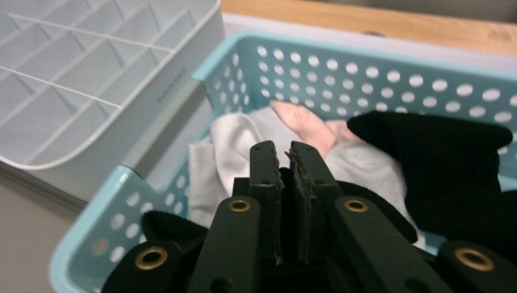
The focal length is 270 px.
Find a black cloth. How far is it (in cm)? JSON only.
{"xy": [442, 148], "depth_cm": 17.3}
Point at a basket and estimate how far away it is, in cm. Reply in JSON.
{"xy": [346, 82], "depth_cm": 21.1}
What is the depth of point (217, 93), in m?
0.21
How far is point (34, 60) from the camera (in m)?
0.29
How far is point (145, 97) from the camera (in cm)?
20.6
